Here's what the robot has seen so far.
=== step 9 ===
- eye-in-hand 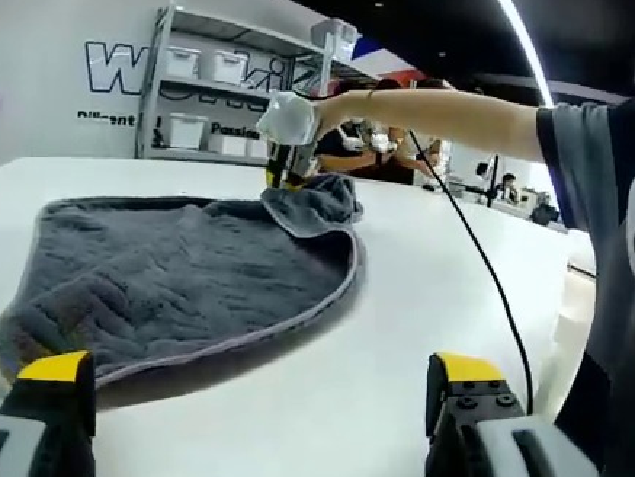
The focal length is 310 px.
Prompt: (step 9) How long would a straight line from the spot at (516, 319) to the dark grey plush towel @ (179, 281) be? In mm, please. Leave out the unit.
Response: 347

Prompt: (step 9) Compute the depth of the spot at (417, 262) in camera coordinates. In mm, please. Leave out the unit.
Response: 432

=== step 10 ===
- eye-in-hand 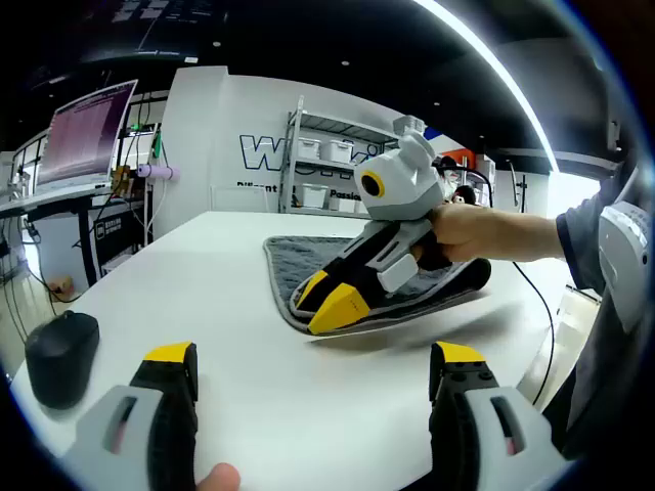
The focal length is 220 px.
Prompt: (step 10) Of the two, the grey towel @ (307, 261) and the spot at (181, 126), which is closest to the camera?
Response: grey towel @ (307, 261)

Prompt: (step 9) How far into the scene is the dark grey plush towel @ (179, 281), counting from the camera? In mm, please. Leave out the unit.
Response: 214

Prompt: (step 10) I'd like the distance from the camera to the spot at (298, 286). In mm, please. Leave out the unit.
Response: 248

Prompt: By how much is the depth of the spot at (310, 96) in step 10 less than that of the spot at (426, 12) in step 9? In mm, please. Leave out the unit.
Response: 513

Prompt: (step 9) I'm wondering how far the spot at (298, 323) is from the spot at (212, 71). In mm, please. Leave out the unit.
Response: 2568

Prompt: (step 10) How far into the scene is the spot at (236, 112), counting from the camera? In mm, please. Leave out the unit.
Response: 2438

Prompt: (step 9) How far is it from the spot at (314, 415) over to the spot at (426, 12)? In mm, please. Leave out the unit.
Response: 4816

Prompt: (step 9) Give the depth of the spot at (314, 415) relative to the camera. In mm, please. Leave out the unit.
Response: 144

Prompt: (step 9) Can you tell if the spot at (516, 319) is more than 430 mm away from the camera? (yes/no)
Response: No.

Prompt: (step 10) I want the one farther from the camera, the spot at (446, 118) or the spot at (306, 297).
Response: spot at (446, 118)

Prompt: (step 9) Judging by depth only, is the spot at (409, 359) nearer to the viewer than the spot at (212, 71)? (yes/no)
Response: Yes.

